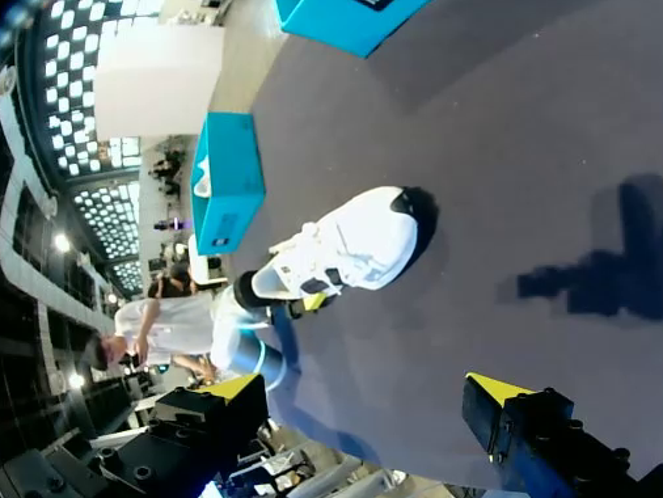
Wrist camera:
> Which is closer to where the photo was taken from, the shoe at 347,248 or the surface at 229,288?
Of the shoe at 347,248 and the surface at 229,288, the lower depth value goes to the shoe at 347,248.
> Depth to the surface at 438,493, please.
The distance between the lens and the surface at 438,493 is 1.155 m.
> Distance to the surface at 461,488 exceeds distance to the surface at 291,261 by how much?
The surface at 461,488 is farther from the camera than the surface at 291,261 by 0.285 m.
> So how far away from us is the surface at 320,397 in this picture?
The z-distance from the camera to the surface at 320,397 is 0.555 m.
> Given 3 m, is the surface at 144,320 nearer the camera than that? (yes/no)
yes
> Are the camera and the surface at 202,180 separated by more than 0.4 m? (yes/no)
yes
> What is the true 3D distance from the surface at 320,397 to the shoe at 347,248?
The surface at 320,397 and the shoe at 347,248 are 0.416 m apart.
